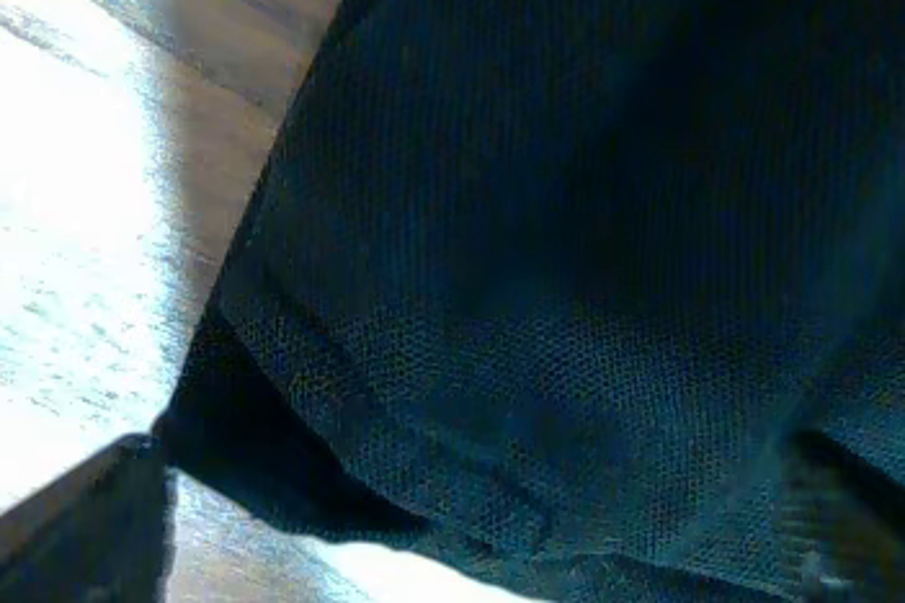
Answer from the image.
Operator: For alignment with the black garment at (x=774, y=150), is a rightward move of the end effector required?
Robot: yes
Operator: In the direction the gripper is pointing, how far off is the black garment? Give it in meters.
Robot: 0.007 m
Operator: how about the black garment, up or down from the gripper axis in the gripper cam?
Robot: up
